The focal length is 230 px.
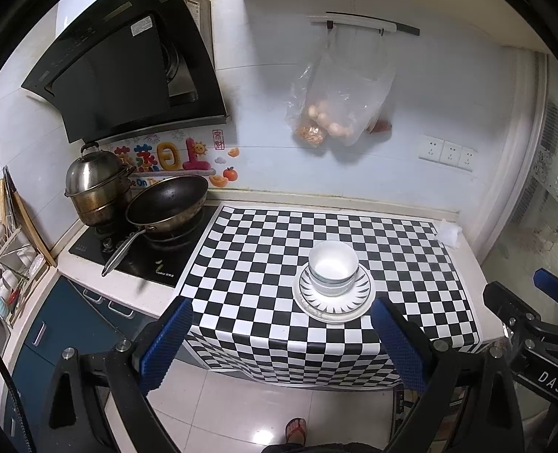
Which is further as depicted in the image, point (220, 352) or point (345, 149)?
point (345, 149)

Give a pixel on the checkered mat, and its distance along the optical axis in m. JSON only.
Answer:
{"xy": [261, 241], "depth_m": 0.686}

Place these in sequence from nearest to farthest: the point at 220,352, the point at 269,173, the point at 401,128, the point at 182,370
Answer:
1. the point at 220,352
2. the point at 401,128
3. the point at 269,173
4. the point at 182,370

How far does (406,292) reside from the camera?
20.04 inches

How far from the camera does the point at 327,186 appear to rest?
0.781 metres

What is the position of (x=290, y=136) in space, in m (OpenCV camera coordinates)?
(0.038, -0.291, 0.687)

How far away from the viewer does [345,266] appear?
47.1cm

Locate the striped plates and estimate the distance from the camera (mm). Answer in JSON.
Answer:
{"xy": [333, 296], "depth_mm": 479}

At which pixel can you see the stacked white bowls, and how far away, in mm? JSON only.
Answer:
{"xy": [333, 268], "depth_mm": 480}

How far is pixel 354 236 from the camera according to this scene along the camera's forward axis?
27.29 inches

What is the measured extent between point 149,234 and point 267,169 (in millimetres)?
455

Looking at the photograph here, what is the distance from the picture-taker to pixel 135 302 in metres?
0.501

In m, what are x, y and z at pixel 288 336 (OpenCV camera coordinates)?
(0.019, 0.236, 0.443)

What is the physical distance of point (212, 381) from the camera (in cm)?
93.6

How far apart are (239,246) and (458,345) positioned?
0.680 m

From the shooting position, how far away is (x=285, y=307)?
1.651 feet

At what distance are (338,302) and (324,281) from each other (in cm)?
8.1

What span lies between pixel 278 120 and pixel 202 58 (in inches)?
12.36

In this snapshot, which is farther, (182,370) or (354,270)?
(182,370)

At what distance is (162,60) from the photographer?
1.229ft
